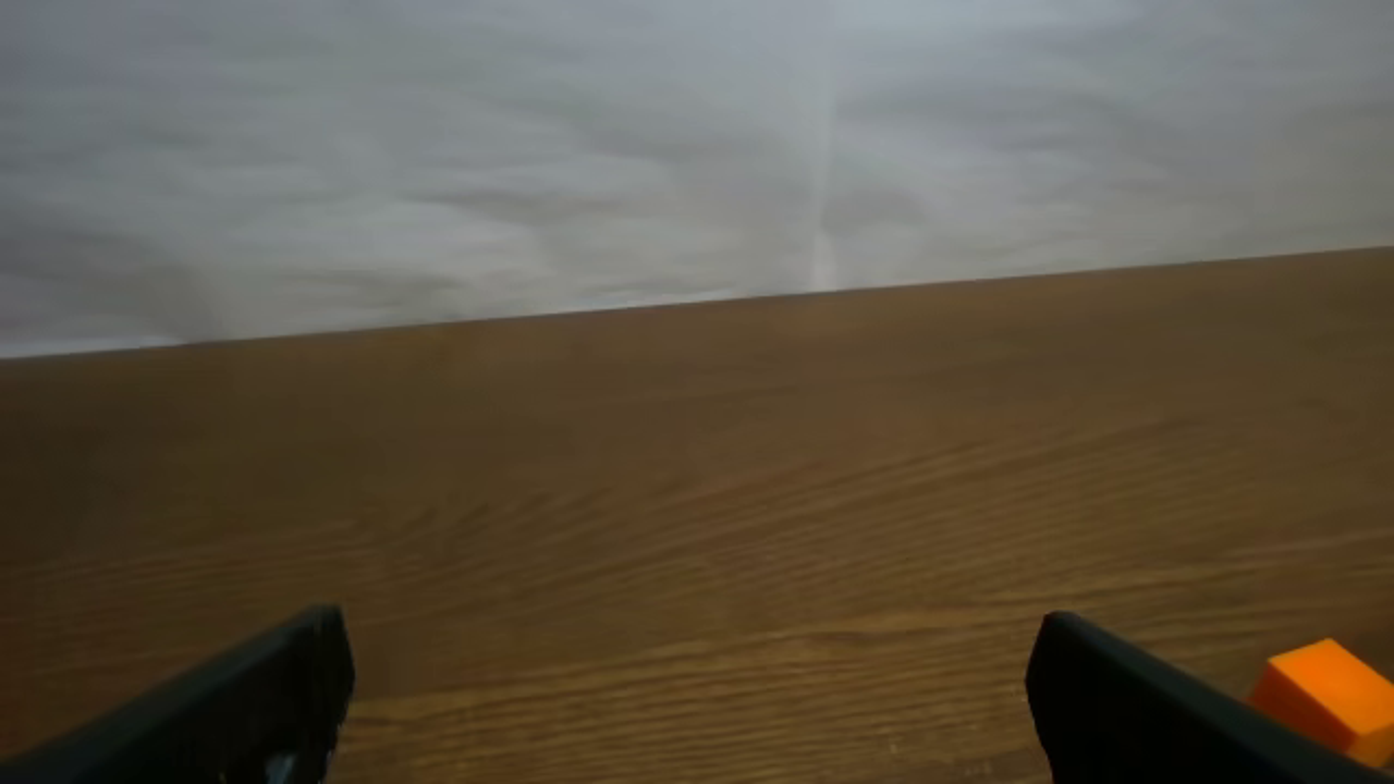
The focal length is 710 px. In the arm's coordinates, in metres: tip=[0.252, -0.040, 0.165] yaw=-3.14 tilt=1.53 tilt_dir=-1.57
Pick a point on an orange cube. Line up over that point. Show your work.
Orange cube: pixel (1318, 693)
Where the gripper would land: below the image
Gap right in the image ≈ 0.191 m
Gap up in the image ≈ 0.082 m
Image right, in the arm's axes = (cos(yaw), sin(yaw)) = (cos(-3.14), sin(-3.14)) = (-1.000, -0.002)
Image up, in the arm's axes = (-sin(yaw), cos(yaw)) = (0.002, -1.000)
Move = gap right × image right + gap up × image up = 0.191 × (-1.000, -0.002) + 0.082 × (0.002, -1.000) = (-0.191, -0.082) m
Target = tip + move = (0.252, -0.040) + (-0.191, -0.082) = (0.061, -0.122) m
Distance to move = √((-0.191)² + (-0.082)²) = 0.208 m
Lined up before moving (within 0.02 m)? 0.208 ≥ 0.02, so no
